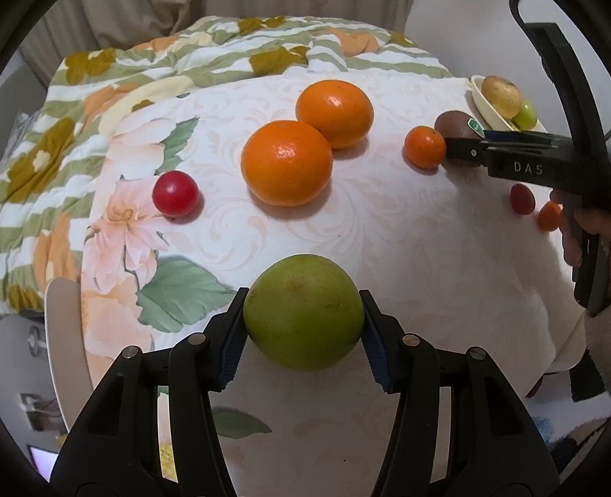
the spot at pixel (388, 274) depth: 14.3 centimetres
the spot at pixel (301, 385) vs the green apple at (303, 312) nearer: the green apple at (303, 312)
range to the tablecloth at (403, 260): 14.7 centimetres
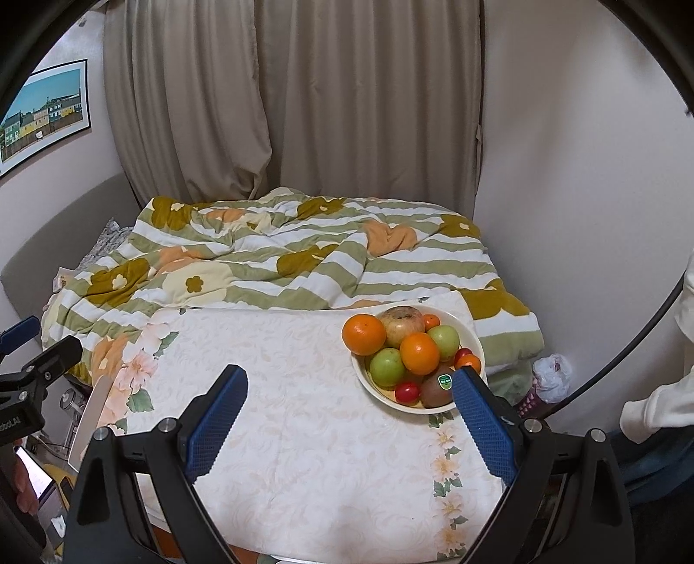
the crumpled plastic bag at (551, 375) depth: 61.3 centimetres
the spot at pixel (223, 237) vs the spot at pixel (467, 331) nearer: the spot at pixel (467, 331)
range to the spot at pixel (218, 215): 108.5 centimetres
